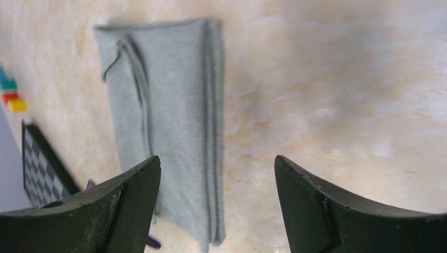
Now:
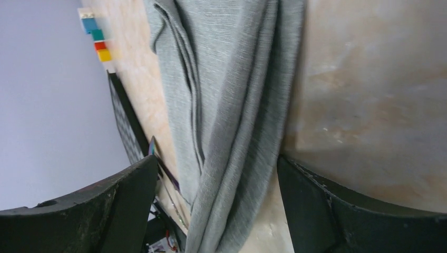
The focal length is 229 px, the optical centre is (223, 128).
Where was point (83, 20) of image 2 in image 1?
out of view
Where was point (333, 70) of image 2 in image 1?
[251, 92]
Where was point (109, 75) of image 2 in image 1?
[24, 125]
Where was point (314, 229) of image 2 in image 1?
on the gripper
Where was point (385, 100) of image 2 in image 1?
[276, 102]
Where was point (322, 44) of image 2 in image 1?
[244, 79]
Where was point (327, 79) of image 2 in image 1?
[249, 96]
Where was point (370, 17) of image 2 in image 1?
[263, 66]
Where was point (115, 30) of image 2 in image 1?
[43, 79]
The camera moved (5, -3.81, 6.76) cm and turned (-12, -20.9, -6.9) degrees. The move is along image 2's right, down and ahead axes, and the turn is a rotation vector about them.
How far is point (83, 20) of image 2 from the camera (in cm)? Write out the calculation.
In image 1: out of view, so can't triangulate
Depth ≈ 59.3 cm
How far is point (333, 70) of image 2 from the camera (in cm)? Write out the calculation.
In image 1: (251, 92)
Lens distortion: small
With the camera's turn undone = (251, 92) rotated by (12, 20.9, 6.9) degrees = (358, 42)
Shift in y = 42 - 70 = -28 px
Pixels from centre = 42 - 128 = -86 px
Depth = (focal length * move down - pixels from centre * move ahead) / shift = (229 * (-3.81) - (-86) * 6.76) / (-28) = (-872.49 - (-581.36)) / (-28) = -291.13 / (-28) = 10.4 cm
